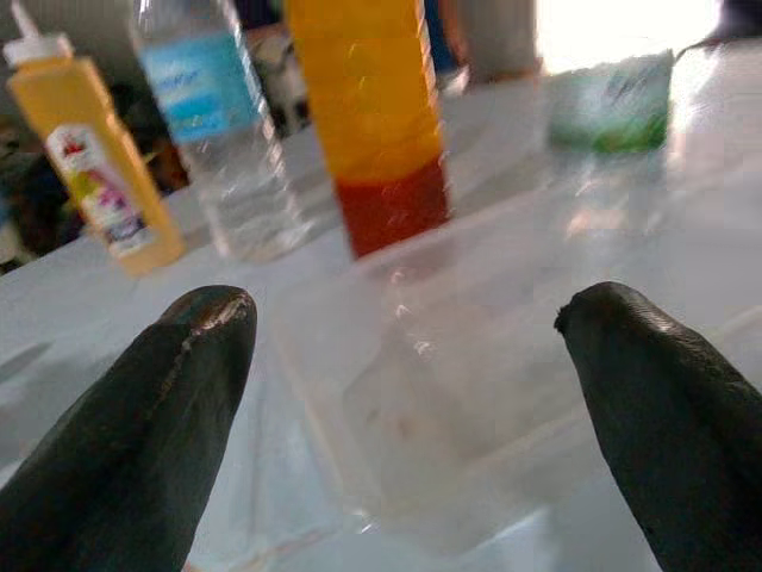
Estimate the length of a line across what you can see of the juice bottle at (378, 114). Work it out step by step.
Physical span ≈ 6.0 cm
Edge pixels: (317, 130), (436, 100)
Span in the image = √((436 - 317)² + (130 - 100)²) = 123 px
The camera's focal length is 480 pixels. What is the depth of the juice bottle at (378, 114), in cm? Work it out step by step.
Depth = focal length · physical span / span in the image = 480 · 6.0 / 123 = 23.4 cm
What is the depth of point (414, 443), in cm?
16.4
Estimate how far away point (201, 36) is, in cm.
27.0
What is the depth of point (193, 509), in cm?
7.0
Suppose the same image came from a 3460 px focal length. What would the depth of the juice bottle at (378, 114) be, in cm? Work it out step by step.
Depth = focal length · physical span / span in the image = 3460 · 6.0 / 123 = 168.8 cm
